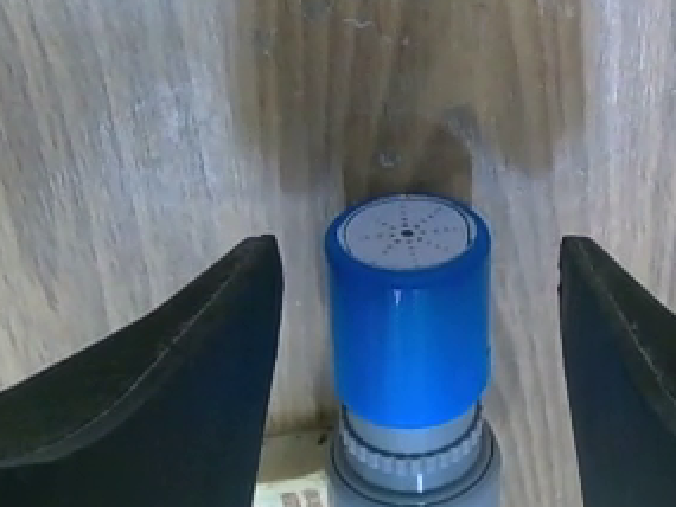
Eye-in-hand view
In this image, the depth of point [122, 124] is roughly 6 inches.
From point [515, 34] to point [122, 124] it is 3 inches.
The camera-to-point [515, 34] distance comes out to 6 inches.
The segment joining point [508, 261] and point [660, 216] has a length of 1 inch.
